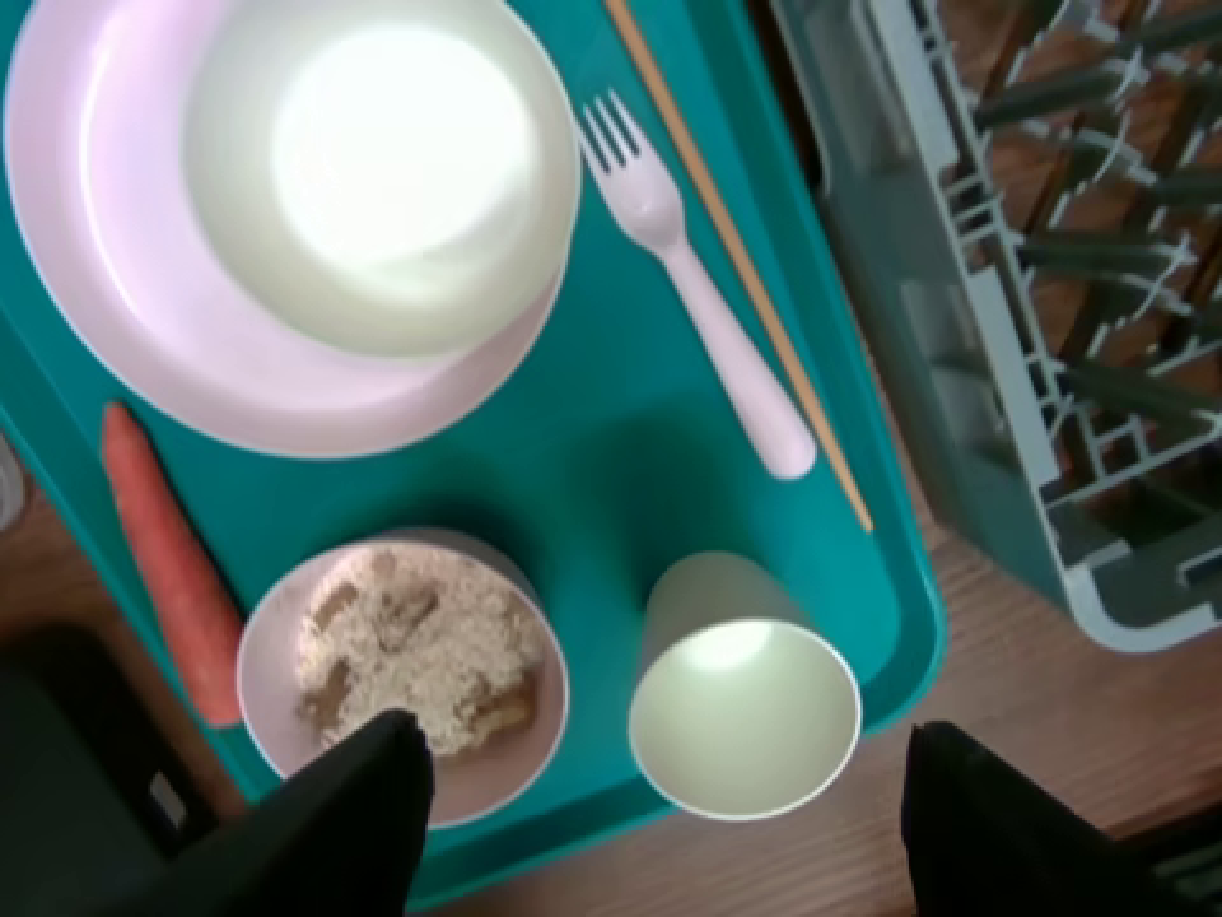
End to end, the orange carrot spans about 127 mm.
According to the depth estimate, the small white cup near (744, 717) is 300 mm from the camera.
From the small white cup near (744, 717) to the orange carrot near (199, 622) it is 209 mm.
